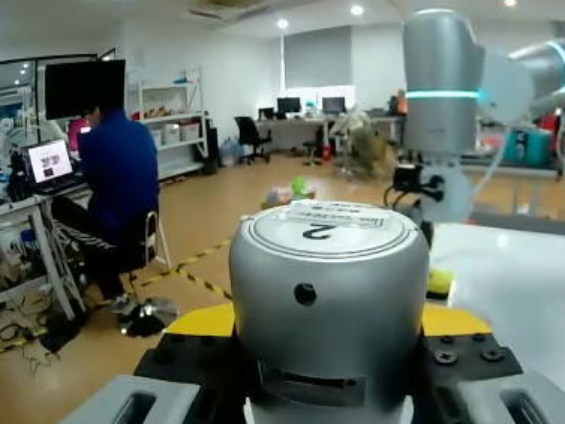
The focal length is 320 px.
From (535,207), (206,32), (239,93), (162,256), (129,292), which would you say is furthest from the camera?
(239,93)

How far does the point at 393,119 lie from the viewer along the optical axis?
442.3 centimetres

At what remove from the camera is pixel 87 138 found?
1.19 m

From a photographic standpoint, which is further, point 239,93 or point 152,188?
point 239,93

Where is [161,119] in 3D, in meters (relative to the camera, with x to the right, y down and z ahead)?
(-1.828, -1.295, 4.306)

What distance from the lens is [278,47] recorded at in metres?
5.64

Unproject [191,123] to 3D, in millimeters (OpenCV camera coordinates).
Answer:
(-1497, -1362, 4811)

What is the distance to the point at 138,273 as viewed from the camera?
211.1cm

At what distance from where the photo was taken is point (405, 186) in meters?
0.40

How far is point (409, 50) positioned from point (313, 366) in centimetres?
39.1

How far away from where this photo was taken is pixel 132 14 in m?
3.63

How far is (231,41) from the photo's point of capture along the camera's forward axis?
5022mm

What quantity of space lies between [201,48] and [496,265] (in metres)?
5.38

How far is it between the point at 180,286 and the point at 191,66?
4.00 m

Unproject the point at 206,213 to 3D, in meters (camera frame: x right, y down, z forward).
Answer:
(-0.797, 0.029, 3.250)

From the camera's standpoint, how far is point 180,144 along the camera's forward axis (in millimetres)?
4654

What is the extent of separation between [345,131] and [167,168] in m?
2.73

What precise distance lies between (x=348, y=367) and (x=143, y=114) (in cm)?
468.3

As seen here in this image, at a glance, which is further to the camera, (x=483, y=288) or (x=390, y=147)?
(x=390, y=147)

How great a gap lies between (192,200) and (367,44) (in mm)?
3745

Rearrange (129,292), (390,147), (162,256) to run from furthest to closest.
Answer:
1. (390,147)
2. (162,256)
3. (129,292)

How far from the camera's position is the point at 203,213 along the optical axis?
128.29 inches

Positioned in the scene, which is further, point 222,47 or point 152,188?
point 222,47
